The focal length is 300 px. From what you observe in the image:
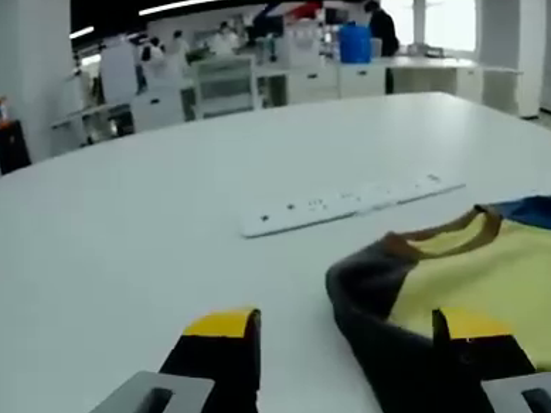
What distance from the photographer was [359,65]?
6.800ft

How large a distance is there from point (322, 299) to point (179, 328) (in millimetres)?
122

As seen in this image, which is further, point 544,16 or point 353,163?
point 544,16

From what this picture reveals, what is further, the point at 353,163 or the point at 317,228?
the point at 353,163

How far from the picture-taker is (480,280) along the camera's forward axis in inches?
8.01

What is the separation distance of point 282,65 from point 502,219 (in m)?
2.253

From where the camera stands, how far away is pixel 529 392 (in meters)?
0.040

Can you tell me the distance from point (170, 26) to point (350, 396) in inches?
260.76

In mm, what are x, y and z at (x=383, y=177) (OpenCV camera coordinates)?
(146, -39, 390)

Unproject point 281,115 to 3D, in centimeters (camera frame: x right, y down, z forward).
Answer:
(1.0, -23.5, 75.6)

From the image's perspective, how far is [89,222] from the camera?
40.4cm

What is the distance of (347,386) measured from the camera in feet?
0.536

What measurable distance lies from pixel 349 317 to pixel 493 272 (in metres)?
0.143

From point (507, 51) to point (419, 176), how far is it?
13.251 ft

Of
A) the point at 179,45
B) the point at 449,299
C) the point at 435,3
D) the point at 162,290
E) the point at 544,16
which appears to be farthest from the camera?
the point at 179,45

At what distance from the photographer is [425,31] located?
4.356 meters

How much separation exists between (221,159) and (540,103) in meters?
4.985

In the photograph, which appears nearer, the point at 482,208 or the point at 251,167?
the point at 482,208

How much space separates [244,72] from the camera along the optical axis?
6.474 ft

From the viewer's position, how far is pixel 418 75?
2625 mm

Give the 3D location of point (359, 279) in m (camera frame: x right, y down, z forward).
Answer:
(0.058, 0.053, 0.206)

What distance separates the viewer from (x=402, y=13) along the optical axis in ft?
15.349

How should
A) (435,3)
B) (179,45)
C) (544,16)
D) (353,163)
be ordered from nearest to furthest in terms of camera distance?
(353,163)
(544,16)
(435,3)
(179,45)
